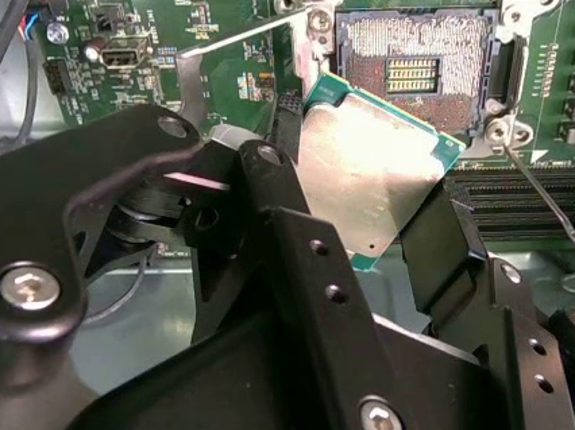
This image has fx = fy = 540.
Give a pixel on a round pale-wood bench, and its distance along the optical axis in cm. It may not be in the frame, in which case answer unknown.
unknown
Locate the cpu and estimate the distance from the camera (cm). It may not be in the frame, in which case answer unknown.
(369, 167), 14.7 cm
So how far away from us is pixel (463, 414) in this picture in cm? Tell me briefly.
About 8.2 cm.
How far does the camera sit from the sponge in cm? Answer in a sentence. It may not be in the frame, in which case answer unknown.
unknown
